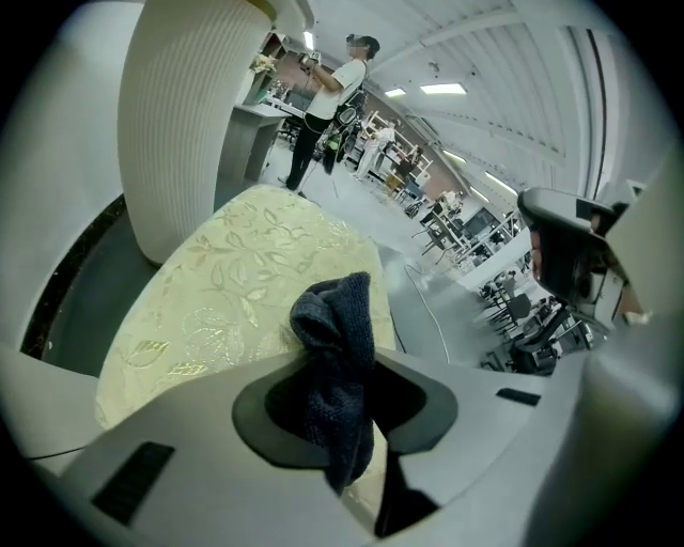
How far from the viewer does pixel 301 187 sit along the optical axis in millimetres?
1903

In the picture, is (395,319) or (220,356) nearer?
(220,356)

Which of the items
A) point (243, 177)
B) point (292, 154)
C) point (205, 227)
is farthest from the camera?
point (292, 154)

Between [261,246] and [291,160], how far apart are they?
2.90 metres

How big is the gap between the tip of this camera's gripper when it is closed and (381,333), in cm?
7.1

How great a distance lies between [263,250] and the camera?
0.15 metres

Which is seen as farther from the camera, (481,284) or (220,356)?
(481,284)

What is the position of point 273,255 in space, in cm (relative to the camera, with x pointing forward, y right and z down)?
(15.0, -6.5, -1.4)

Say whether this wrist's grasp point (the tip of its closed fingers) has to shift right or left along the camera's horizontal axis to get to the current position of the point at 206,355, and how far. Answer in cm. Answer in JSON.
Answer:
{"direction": "left", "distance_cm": 9.0}

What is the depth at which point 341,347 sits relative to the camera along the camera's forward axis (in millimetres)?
78

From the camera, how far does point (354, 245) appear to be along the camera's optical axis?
9.76 inches

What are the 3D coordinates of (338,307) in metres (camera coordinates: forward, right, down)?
(0.078, -0.001, 0.018)

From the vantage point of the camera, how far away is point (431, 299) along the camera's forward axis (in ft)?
4.31

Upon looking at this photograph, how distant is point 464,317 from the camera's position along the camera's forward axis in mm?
1565

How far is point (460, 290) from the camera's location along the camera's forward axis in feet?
6.83

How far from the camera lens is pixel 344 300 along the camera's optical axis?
3.08 inches

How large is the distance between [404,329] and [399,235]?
2.30 m

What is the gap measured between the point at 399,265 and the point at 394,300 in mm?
450

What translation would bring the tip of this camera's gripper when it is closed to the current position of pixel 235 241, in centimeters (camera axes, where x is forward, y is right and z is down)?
(2.5, -10.6, -8.0)

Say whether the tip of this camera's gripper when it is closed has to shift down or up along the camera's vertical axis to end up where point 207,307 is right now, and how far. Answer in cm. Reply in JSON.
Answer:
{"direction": "up", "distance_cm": 2.8}

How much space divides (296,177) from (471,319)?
2.65 meters

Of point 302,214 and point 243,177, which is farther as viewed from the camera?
point 243,177

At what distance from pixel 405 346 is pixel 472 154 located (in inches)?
245.82

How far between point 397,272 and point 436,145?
626.8cm

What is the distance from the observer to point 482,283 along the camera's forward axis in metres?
2.17

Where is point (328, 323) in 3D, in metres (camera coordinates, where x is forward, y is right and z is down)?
(0.077, -0.006, 0.026)

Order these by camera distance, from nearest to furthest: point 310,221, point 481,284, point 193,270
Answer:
point 193,270 < point 310,221 < point 481,284
